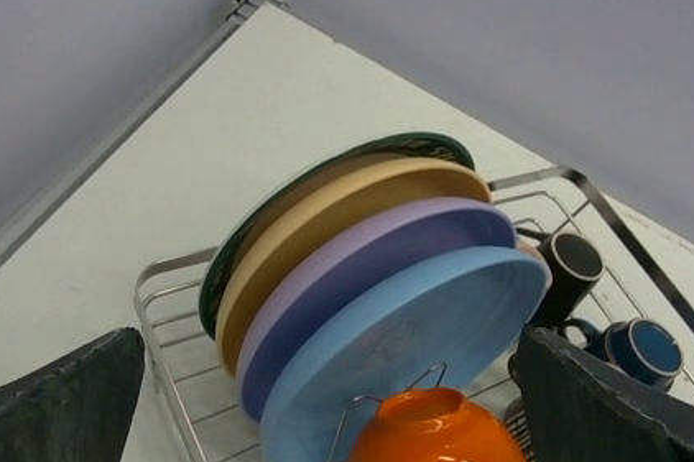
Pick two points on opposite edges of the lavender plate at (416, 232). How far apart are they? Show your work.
True size ≈ 16.0 cm
Edges: (235, 370), (482, 202)
Size in pixels = √((482 − 235)² + (370 − 202)²) = 299 px
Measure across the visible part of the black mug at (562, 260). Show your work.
True size ≈ 7.1 cm
Edges: (558, 230), (570, 316)
Size in pixels = √((570 − 558)² + (316 − 230)²) = 87 px
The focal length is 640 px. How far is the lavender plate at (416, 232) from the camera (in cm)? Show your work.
Distance = focal length × true size ÷ size in pixels = 640 × 16.0 ÷ 299 = 34.2 cm
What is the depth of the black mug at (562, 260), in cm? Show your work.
Distance = focal length × true size ÷ size in pixels = 640 × 7.1 ÷ 87 = 52.2 cm
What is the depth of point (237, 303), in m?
0.336
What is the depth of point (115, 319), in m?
0.451
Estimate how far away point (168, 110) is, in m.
0.581
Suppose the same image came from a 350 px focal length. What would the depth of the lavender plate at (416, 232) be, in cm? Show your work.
Distance = focal length × true size ÷ size in pixels = 350 × 16.0 ÷ 299 = 18.7 cm
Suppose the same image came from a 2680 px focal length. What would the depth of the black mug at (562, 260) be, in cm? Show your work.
Distance = focal length × true size ÷ size in pixels = 2680 × 7.1 ÷ 87 = 218.7 cm
